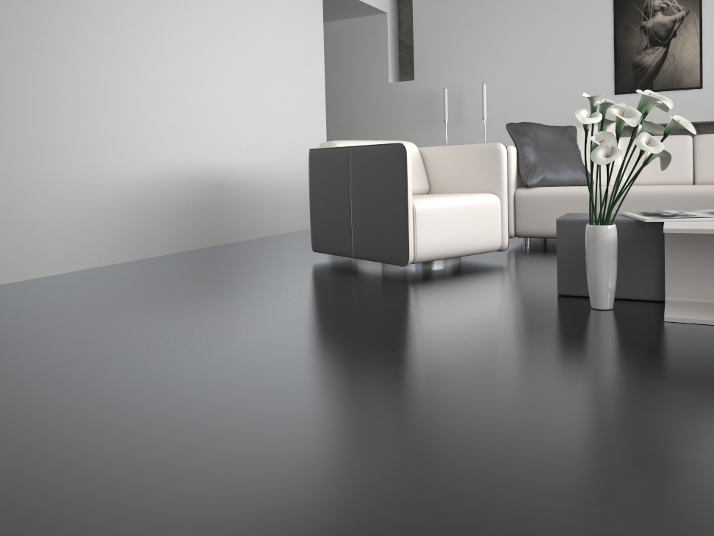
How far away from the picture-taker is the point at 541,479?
45.9 inches

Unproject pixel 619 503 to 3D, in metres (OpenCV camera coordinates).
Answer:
(0.42, 0.37, 1.08)

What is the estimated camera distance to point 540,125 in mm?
4310

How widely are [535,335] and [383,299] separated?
765 mm

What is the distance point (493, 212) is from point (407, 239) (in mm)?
627

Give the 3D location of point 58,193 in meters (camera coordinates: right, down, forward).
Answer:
(-1.65, -0.41, 3.55)

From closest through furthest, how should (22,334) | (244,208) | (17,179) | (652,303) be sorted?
(22,334), (652,303), (17,179), (244,208)

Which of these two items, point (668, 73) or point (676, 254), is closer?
point (676, 254)

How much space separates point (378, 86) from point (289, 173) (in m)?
2.25

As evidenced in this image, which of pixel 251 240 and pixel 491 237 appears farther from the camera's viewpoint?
pixel 251 240

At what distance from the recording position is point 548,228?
4.10 meters

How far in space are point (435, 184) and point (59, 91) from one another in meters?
2.23

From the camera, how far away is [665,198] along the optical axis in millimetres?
3775

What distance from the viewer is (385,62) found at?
708 cm

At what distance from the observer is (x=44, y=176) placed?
3470mm

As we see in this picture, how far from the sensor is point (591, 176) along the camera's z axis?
2.30 m

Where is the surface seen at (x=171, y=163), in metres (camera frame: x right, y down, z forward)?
(-1.24, -0.69, 4.28)

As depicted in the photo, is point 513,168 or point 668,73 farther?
point 668,73

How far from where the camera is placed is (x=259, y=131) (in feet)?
16.7

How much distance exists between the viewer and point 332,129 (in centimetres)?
754

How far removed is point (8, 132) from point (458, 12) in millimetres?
4833

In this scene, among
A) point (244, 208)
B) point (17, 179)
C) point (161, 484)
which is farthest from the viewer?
point (244, 208)

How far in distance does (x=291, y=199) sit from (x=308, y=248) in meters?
1.21
